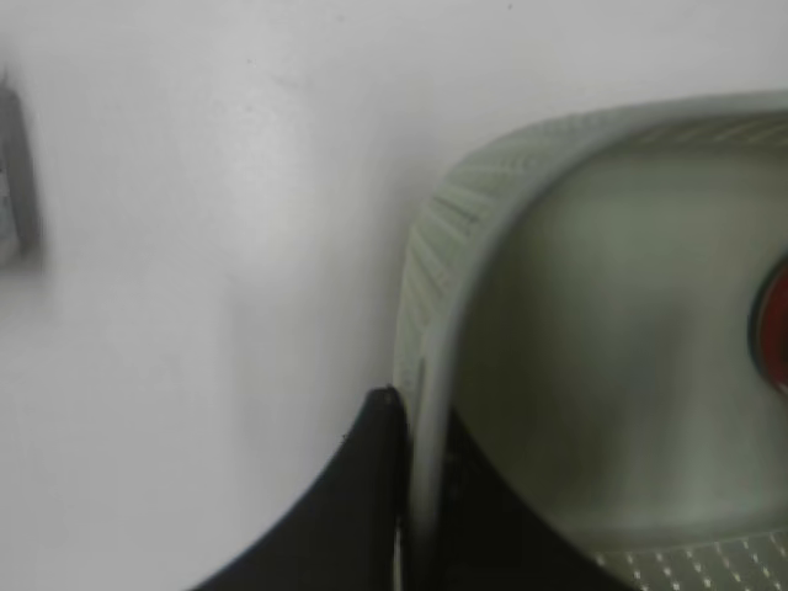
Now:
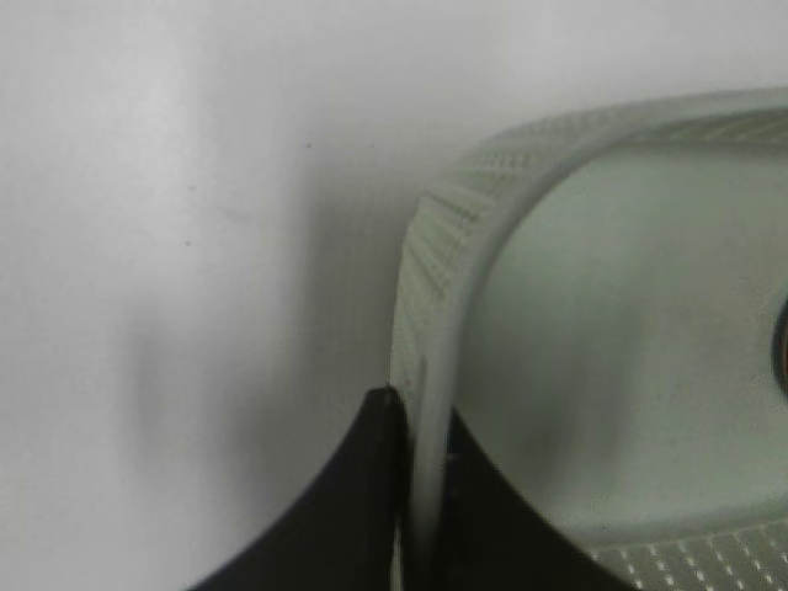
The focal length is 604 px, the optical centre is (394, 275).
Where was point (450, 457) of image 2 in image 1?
on the gripper
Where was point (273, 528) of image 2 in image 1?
on the gripper
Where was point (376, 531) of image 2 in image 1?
on the gripper
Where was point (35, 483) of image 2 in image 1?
[130, 305]
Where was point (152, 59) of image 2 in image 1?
out of view
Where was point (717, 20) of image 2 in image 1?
out of view
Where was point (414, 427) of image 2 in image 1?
on the gripper
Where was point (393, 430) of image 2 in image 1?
on the gripper
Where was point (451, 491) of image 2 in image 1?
on the gripper
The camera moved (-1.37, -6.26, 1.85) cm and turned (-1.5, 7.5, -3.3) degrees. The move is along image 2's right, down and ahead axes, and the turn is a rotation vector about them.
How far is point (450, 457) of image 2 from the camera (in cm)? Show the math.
In image 1: it moves with the camera, so can't triangulate
Estimated depth ~ 9.1 cm
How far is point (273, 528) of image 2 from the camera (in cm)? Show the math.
In image 1: it moves with the camera, so can't triangulate
Estimated depth ~ 7.4 cm
